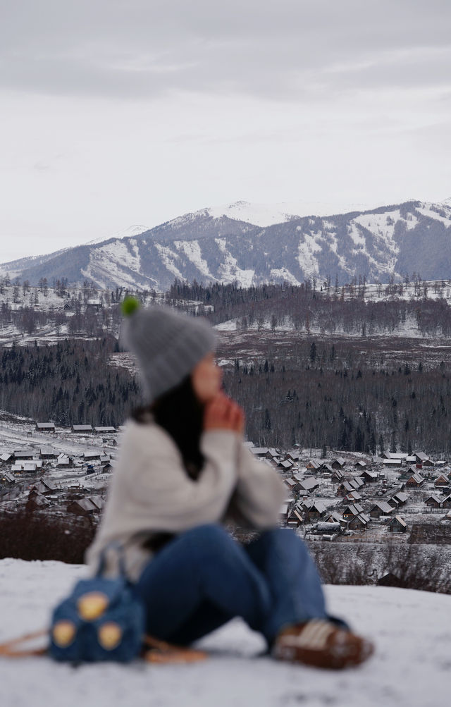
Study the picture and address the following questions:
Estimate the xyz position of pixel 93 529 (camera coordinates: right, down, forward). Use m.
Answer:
(-3.12, 4.14, 18.48)

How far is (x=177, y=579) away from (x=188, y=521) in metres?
0.26

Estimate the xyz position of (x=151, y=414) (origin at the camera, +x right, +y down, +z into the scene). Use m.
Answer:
(-0.35, 0.29, 3.70)

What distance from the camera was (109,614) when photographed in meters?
3.38

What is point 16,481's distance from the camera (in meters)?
61.1

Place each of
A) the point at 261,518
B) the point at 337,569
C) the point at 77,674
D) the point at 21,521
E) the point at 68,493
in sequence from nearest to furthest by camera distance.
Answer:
the point at 77,674, the point at 261,518, the point at 21,521, the point at 337,569, the point at 68,493

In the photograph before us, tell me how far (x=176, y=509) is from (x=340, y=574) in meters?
15.7

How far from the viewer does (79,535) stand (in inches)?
622

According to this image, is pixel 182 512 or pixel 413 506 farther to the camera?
pixel 413 506

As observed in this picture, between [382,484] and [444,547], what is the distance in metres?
29.0

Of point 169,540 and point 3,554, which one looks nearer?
point 169,540

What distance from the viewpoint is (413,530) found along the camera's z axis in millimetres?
46656

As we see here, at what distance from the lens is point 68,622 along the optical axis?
338 centimetres

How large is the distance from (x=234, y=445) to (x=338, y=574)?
1648cm

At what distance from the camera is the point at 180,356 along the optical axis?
372 centimetres

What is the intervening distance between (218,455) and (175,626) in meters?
0.86

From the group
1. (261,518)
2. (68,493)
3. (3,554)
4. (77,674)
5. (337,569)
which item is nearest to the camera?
(77,674)

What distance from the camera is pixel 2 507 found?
3469 centimetres

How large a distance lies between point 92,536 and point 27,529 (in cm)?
207

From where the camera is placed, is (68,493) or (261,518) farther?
(68,493)

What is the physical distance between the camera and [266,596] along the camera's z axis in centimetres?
365

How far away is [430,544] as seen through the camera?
1623 inches

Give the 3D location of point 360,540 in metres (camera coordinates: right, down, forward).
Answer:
(7.46, 10.37, 43.28)
